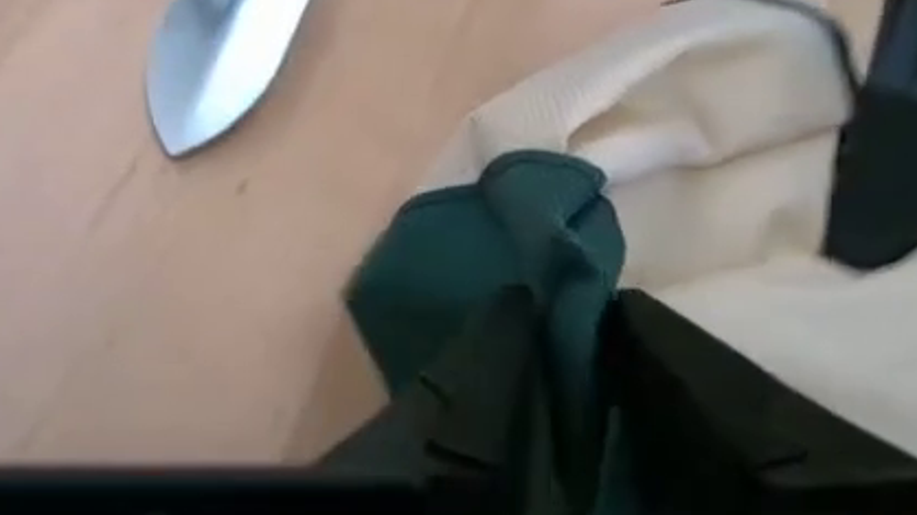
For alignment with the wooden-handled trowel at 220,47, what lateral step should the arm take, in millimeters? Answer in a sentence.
The left-right offset of the wooden-handled trowel at 220,47 with respect to the end effector is 85 mm to the left.
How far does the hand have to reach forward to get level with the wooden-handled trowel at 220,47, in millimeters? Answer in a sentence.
Moving straight along its axis, the tool tip reaches the level of the wooden-handled trowel at 220,47 after 86 mm.
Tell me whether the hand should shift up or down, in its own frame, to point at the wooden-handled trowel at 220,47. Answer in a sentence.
In gripper coordinates, pointing straight at the wooden-handled trowel at 220,47 requires the gripper to move up.
